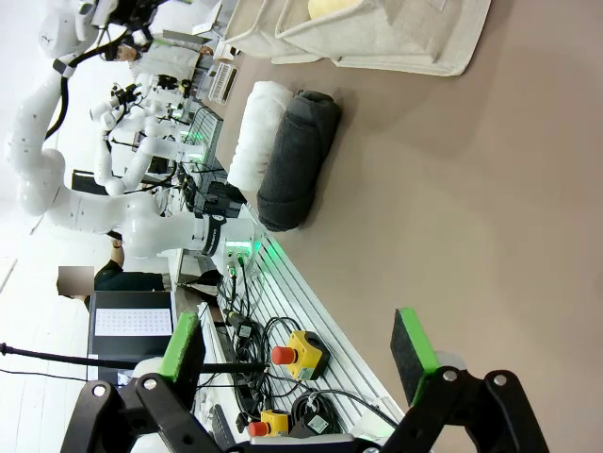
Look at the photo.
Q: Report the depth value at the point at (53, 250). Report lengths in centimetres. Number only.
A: 334.1
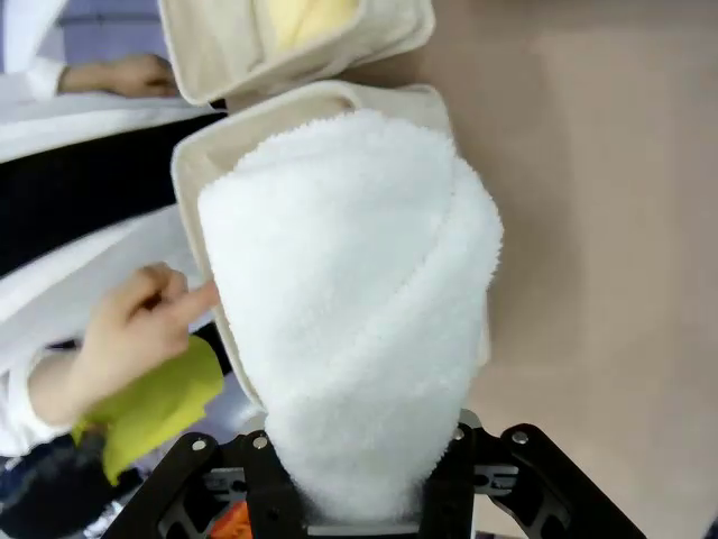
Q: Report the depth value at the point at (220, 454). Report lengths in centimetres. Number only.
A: 10.1
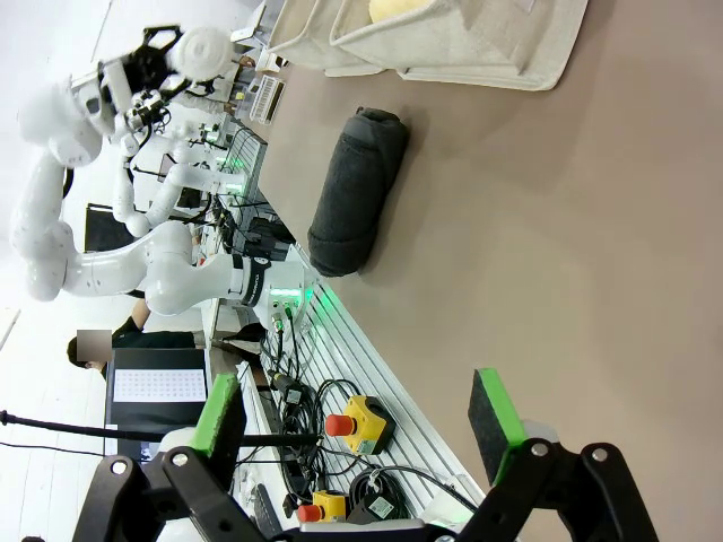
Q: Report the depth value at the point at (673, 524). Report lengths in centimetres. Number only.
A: 16.2
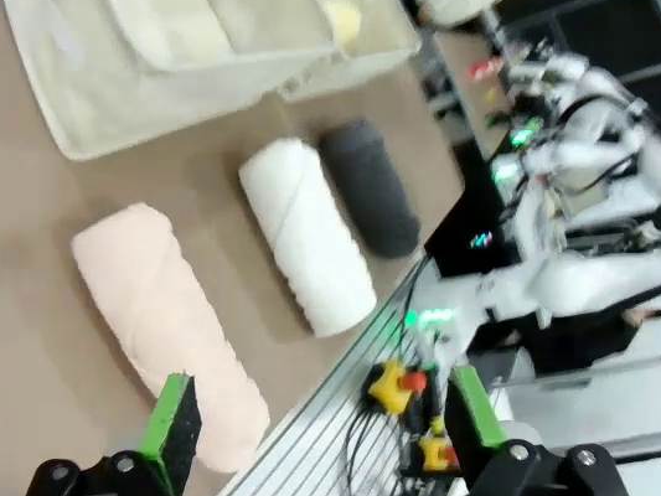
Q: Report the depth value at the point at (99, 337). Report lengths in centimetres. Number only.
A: 31.2
